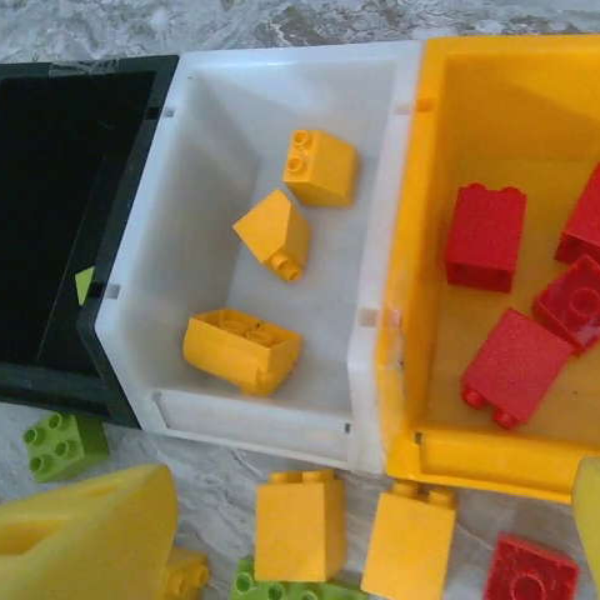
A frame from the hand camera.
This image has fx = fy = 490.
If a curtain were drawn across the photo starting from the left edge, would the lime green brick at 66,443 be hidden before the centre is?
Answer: yes
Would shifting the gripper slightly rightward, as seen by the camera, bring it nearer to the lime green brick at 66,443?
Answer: no
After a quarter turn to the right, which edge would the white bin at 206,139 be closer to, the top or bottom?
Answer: top
